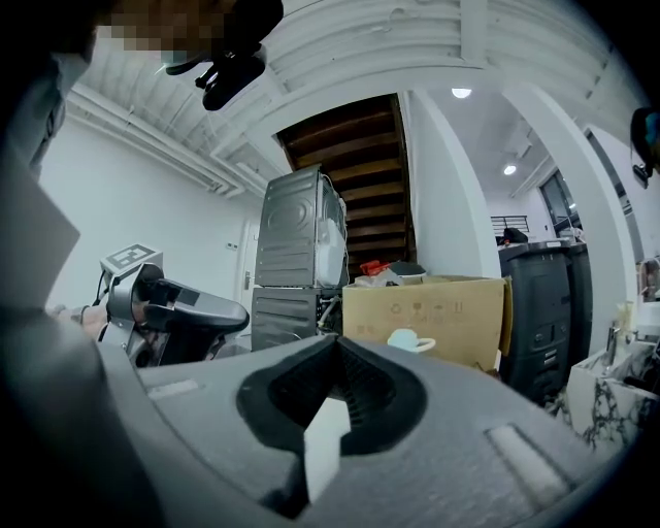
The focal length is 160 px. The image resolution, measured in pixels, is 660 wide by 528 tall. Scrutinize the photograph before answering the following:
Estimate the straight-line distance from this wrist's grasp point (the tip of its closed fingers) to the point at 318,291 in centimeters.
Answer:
78.2

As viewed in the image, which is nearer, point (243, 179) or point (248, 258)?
point (243, 179)

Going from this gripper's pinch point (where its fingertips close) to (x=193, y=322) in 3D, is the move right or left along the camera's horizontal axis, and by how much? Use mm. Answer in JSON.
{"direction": "left", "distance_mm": 127}

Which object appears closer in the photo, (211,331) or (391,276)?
(211,331)

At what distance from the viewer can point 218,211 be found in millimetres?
2279

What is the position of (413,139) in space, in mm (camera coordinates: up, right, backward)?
(1370, 908, -1387)

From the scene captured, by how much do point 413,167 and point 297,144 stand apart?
4.797 ft

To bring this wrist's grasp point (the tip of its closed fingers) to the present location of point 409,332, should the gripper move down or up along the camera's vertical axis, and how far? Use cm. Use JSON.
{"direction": "down", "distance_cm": 13.6}

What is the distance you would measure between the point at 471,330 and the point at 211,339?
0.608 metres

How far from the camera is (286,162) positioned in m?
1.796

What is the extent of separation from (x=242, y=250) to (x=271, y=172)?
1490 millimetres

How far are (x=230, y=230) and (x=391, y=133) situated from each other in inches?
112.18

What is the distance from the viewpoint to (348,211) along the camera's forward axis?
219.2 cm

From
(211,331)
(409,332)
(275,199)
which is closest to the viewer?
(211,331)

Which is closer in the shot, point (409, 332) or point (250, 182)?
point (409, 332)

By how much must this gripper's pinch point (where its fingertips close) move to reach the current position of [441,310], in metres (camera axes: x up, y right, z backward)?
(-0.097, 0.331, -0.289)

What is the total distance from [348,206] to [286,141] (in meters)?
1.166

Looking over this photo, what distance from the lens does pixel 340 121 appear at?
1.323 meters

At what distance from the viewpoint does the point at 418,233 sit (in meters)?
2.129

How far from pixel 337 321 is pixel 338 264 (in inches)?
15.54

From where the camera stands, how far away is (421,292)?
0.424 m

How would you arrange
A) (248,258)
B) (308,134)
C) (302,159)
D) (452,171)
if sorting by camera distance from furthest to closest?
(248,258) > (302,159) > (308,134) > (452,171)

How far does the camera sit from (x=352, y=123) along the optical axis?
129.3 centimetres

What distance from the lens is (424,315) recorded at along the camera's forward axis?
0.414 metres

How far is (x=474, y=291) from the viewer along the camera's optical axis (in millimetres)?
364

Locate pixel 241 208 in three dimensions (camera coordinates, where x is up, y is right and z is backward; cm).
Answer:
(99.8, -175.6, -268.0)

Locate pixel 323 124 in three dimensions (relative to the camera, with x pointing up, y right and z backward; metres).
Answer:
(1.510, -0.105, -1.399)
